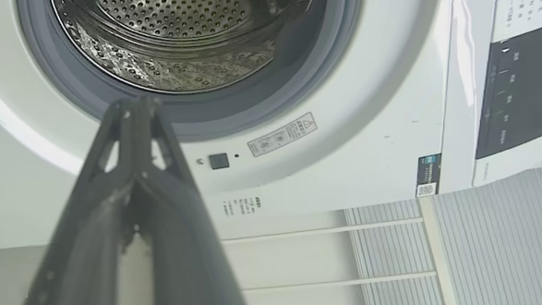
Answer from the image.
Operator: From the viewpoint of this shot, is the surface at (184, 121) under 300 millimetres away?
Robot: no
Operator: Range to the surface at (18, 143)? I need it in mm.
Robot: roughly 493 millimetres
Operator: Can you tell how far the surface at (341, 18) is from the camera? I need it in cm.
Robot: roughly 46.6 centimetres
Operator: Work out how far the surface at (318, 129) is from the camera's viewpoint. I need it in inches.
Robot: roughly 21.9 inches
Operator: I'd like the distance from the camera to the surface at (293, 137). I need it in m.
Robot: roughly 0.560 metres
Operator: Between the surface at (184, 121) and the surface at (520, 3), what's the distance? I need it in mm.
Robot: roughly 354 millimetres
